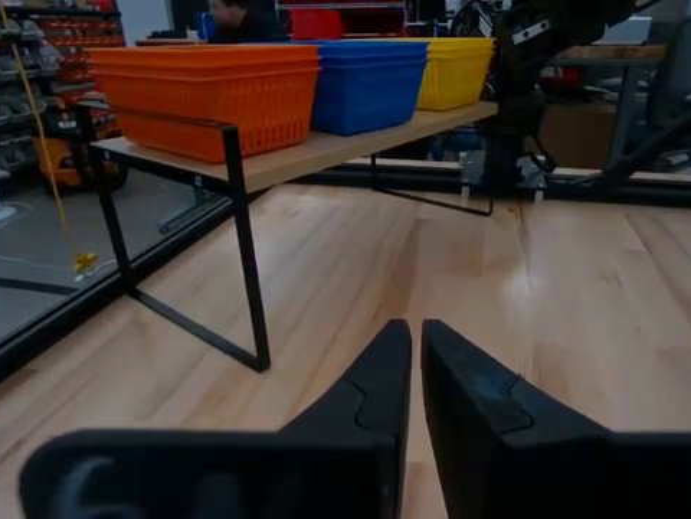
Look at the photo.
range pixel (598, 77) to the thin black legs near (249, 247): 97 in.
